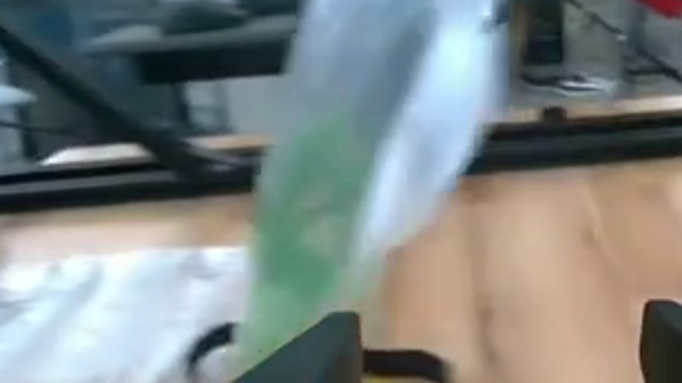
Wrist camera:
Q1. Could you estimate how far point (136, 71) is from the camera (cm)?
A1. 101.4 cm

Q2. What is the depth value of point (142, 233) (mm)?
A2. 587 mm

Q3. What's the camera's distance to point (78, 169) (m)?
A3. 0.713 m

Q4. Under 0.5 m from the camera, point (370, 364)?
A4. Yes

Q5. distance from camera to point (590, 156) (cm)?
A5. 58.9 cm

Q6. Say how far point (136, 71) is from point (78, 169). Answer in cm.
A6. 33.3 cm

